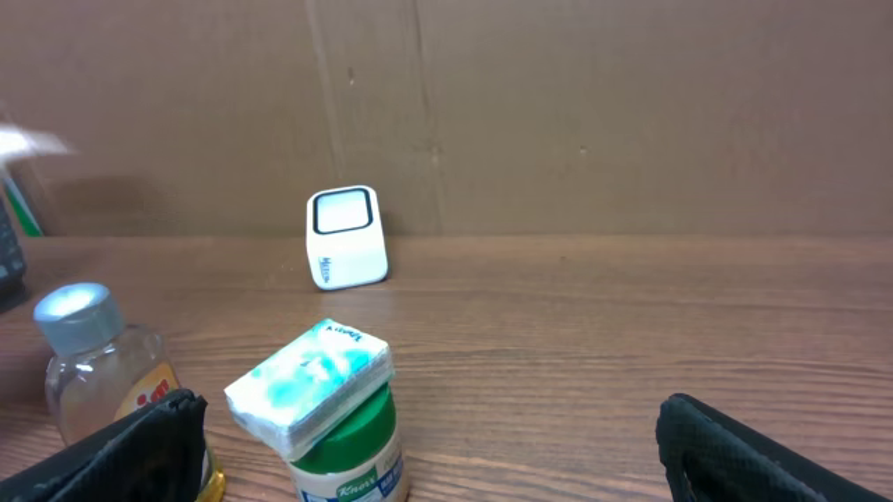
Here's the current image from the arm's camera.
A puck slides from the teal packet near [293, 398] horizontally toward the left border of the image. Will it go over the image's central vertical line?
No.
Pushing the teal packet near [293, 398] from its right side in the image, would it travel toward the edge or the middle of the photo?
The edge.
